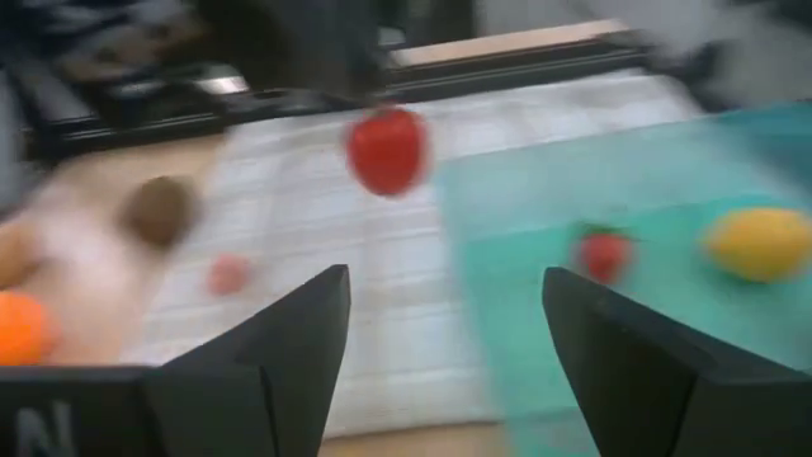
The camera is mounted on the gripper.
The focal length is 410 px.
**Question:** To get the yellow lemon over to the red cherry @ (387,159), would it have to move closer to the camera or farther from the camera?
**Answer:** Closer.

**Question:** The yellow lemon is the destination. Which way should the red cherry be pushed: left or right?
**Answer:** Right.

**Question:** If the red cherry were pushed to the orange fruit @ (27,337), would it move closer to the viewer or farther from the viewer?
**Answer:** Farther.

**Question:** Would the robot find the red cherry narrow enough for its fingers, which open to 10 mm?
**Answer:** Nope.

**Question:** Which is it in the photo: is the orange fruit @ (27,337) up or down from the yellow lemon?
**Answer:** Down.

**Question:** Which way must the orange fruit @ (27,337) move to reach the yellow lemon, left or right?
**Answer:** Right.

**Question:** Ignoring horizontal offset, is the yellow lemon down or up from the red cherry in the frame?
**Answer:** Down.

